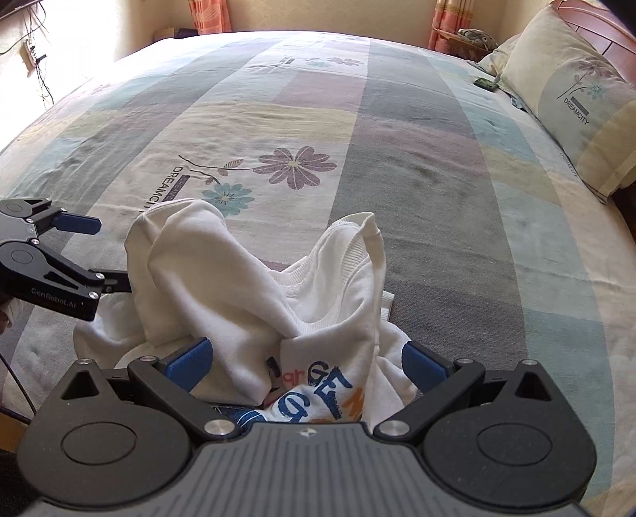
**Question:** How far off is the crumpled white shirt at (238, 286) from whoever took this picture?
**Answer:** Approximately 0.161 m

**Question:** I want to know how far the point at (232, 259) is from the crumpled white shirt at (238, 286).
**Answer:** Approximately 0.015 m

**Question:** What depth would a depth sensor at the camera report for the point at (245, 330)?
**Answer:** Approximately 0.160 m

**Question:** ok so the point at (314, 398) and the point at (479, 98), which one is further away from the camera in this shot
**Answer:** The point at (479, 98)

